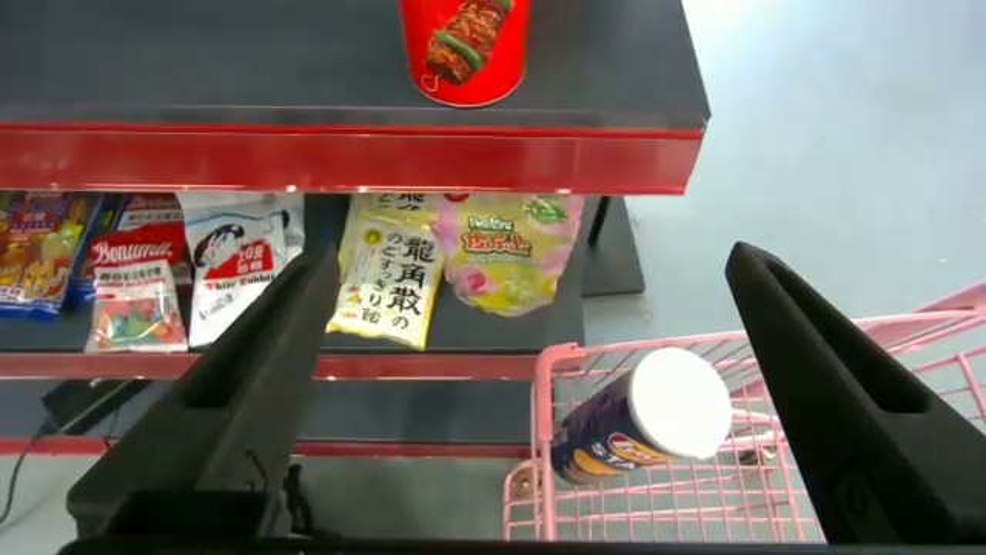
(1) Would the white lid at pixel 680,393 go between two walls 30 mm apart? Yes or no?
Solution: no
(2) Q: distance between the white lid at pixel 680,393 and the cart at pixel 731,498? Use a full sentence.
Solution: The segment joining the white lid at pixel 680,393 and the cart at pixel 731,498 has a length of 863 mm.
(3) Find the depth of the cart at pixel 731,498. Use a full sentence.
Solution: The image puts the cart at pixel 731,498 at a depth of 1015 mm.
